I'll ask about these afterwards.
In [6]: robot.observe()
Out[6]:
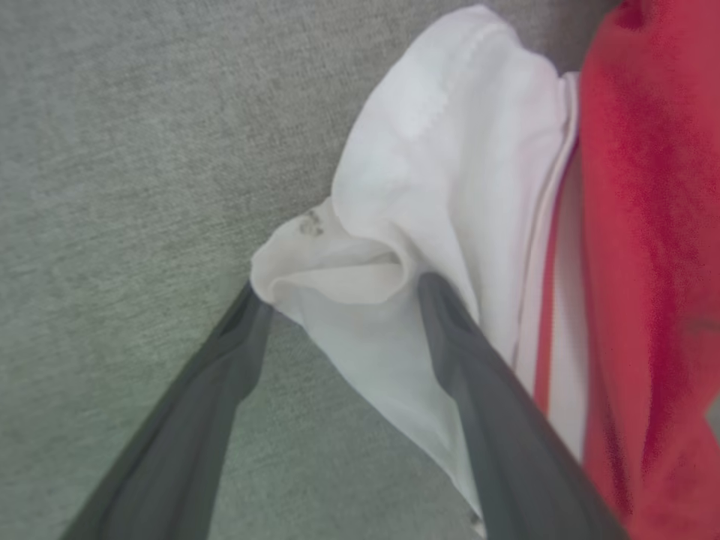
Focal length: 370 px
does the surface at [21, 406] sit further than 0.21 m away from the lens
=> Nope.
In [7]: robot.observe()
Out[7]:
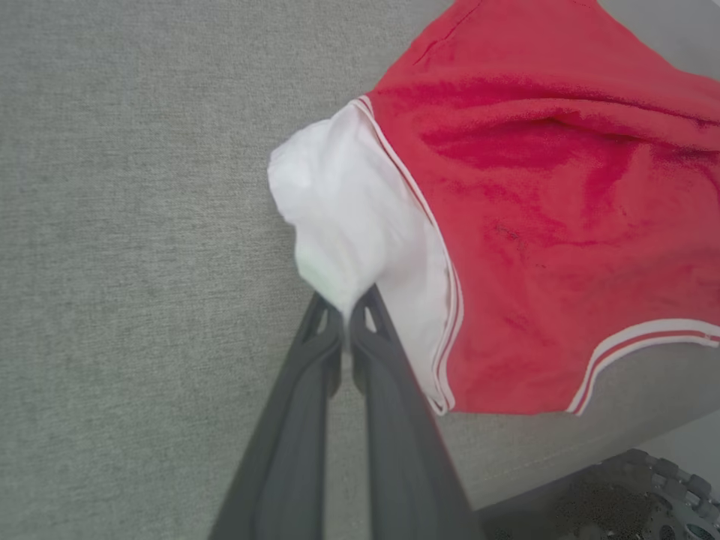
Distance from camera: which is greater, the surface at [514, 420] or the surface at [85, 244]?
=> The surface at [514, 420].
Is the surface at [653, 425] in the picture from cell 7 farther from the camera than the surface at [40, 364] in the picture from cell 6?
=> Yep.
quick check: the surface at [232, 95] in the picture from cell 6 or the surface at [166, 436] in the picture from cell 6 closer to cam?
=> The surface at [166, 436] in the picture from cell 6.
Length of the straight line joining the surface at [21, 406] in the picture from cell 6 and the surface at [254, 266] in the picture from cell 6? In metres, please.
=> 0.073 m.
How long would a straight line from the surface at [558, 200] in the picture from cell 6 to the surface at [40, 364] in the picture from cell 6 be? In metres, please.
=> 0.152 m.
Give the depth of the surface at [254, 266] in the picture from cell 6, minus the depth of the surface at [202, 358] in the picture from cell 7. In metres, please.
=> -0.061 m.
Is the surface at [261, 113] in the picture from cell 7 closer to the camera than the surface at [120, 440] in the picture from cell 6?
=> Nope.
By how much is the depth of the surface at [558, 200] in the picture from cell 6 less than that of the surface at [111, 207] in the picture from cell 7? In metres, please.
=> 0.053 m.
